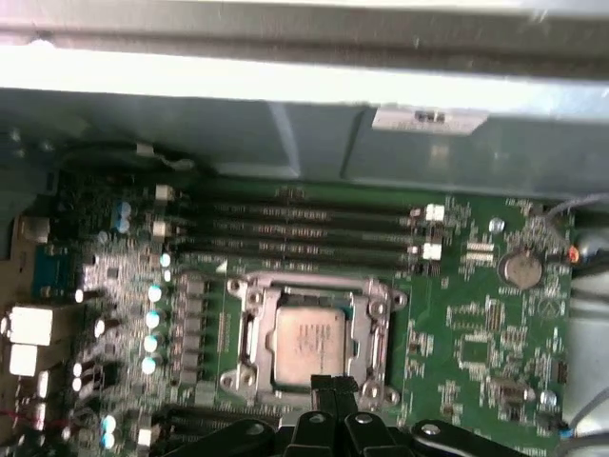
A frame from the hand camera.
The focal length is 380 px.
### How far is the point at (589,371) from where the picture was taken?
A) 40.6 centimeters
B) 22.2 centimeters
B

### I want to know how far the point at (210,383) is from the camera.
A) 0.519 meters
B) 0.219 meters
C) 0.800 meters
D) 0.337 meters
B

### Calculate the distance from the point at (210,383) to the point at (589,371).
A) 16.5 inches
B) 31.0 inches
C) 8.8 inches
C

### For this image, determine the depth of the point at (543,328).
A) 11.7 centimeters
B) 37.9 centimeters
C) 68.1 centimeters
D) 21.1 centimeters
D

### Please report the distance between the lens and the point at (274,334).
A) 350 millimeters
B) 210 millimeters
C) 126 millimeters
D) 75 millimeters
B

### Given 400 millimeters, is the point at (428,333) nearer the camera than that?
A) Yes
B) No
A

